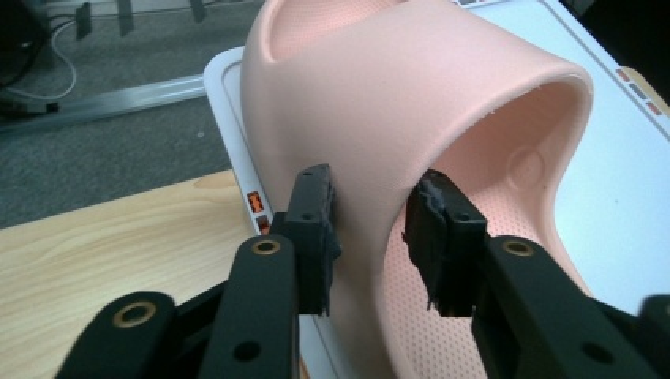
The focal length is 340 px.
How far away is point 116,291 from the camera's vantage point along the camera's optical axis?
11.28 inches

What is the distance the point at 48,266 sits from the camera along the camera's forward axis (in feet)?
0.94

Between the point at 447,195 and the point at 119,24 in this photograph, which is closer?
the point at 447,195

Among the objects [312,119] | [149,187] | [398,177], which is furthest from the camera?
[149,187]

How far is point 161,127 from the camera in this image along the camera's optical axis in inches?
42.57

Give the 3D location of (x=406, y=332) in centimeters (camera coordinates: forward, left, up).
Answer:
(12.5, -2.6, -5.2)

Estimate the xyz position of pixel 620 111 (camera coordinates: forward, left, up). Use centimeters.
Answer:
(20.0, -16.7, 4.6)

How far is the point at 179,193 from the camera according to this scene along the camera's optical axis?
1.071 feet

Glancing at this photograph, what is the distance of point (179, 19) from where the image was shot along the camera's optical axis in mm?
1263

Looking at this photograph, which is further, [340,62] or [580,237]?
[580,237]

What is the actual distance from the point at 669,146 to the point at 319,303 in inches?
8.95

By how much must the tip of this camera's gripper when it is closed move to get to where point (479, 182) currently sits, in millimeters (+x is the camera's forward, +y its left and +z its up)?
(57, -61, 6)

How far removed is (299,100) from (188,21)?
1392mm

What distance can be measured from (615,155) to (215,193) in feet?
1.00

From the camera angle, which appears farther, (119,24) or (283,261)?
(119,24)

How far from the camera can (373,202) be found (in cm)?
9.3

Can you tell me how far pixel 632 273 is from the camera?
16.0 centimetres

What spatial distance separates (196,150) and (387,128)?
1.07 m

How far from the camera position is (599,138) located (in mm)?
193

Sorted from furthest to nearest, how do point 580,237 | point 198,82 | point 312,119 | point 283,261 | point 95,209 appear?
point 198,82 > point 95,209 > point 580,237 > point 312,119 > point 283,261

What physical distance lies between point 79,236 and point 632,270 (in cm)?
39.2

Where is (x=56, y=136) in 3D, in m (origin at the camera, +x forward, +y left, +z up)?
(1.029, 0.844, 0.161)

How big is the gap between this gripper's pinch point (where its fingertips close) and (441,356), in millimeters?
65

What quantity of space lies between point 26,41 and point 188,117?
1.872 feet

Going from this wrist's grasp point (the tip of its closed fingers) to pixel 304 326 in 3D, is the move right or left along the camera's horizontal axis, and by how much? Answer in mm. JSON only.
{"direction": "left", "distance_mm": 22}

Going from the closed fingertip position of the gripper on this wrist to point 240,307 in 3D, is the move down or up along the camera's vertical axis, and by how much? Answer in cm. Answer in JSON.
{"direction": "down", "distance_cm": 1.8}

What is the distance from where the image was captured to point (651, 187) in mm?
181
